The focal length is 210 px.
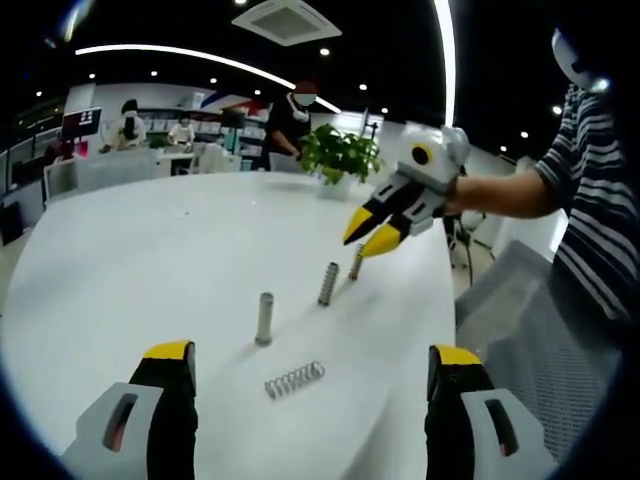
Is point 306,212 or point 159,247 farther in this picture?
point 306,212

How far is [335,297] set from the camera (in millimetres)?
280

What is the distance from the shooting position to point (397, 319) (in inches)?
10.13

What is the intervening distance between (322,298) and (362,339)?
2.78 inches

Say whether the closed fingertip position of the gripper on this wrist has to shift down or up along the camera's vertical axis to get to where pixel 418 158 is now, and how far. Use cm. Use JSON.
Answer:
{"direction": "up", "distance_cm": 16.3}

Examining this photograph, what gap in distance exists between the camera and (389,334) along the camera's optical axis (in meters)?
0.230

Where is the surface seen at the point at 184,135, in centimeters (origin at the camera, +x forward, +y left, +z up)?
(272.7, 227.1, 192.1)

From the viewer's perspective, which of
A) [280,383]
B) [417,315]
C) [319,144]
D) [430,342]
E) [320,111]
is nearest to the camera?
[280,383]

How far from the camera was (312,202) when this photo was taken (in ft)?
2.530

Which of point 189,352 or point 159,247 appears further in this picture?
point 159,247

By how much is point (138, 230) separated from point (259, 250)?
0.895 feet

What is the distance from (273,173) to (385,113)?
12.915 ft

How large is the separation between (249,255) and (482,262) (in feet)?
13.477

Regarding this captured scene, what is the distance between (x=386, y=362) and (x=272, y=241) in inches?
11.71

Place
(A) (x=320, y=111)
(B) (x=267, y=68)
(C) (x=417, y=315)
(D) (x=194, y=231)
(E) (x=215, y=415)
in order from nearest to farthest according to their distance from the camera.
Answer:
(E) (x=215, y=415), (C) (x=417, y=315), (D) (x=194, y=231), (B) (x=267, y=68), (A) (x=320, y=111)

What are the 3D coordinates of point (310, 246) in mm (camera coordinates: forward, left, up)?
(416, 13, 2)

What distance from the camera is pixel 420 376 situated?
17.3cm

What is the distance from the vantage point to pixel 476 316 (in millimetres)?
271

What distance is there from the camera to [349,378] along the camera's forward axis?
0.547 feet

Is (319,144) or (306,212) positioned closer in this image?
(306,212)

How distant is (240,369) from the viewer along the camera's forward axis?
15.3cm

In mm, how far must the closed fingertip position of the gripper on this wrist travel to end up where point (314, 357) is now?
83

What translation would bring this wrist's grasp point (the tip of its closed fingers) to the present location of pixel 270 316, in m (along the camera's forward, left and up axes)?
(0.059, 0.044, -0.001)

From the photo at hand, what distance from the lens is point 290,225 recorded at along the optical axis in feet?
1.645

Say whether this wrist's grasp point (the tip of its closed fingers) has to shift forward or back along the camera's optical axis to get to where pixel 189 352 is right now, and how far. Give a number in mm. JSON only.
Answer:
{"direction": "back", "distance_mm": 35}

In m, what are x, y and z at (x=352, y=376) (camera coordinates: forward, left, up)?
(0.169, -0.033, -0.120)

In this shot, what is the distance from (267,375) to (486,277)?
1.222ft
